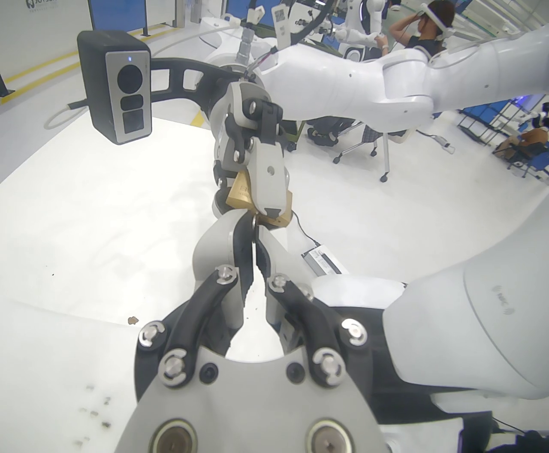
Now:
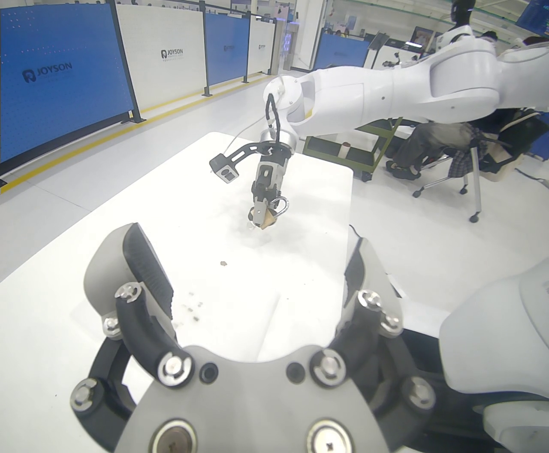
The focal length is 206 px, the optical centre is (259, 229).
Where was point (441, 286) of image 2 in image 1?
[364, 245]
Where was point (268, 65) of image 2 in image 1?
[172, 16]
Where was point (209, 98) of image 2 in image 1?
hidden
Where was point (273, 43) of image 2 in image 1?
out of view
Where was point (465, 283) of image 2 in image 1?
[382, 238]
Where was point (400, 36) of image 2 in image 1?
out of view
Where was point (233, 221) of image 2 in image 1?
[138, 247]
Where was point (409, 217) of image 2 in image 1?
[333, 184]
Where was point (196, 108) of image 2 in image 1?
hidden
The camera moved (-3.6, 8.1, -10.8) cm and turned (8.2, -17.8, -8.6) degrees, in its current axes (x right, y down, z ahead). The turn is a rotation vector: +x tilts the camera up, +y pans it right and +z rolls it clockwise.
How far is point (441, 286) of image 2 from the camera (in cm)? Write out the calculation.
Match in image 1: (364, 245)
Lens distortion: too large to triangulate
Estimated depth: about 120.3 cm
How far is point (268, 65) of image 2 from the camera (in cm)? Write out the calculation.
Match in image 1: (172, 16)
Lens distortion: too large to triangulate
Estimated depth: about 465.1 cm
